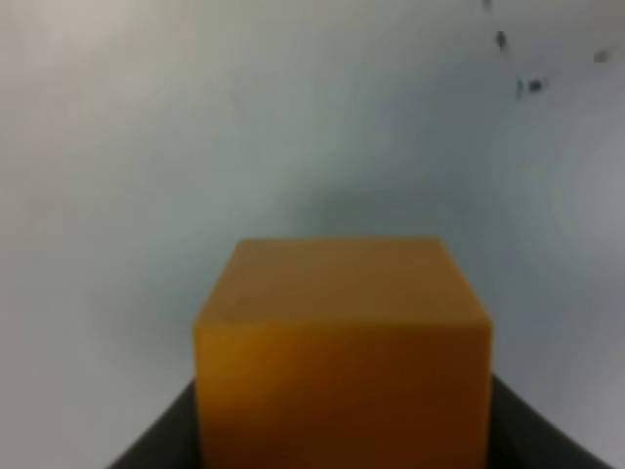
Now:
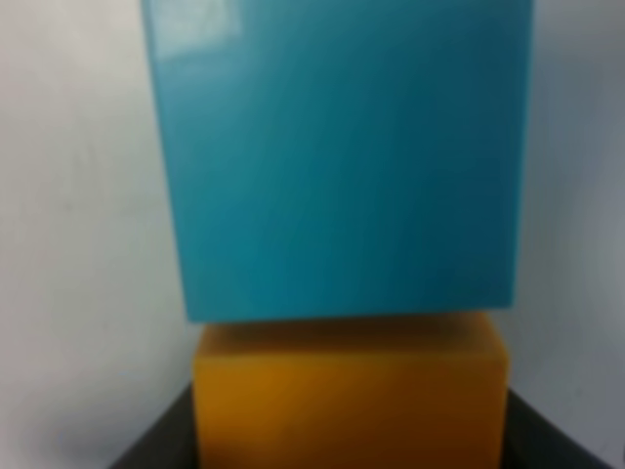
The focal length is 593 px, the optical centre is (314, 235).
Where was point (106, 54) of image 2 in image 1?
out of view
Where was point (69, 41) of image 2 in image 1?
out of view
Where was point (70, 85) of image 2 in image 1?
out of view
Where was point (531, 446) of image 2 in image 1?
on the gripper
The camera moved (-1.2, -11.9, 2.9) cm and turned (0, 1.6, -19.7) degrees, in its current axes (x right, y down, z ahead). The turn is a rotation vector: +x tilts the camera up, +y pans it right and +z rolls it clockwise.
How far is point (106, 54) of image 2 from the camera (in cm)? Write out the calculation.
Match in image 1: out of view, so can't triangulate
Depth ≈ 10.6 cm
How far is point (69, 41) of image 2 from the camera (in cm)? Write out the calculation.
Match in image 1: out of view, so can't triangulate
Depth ≈ 10.5 cm
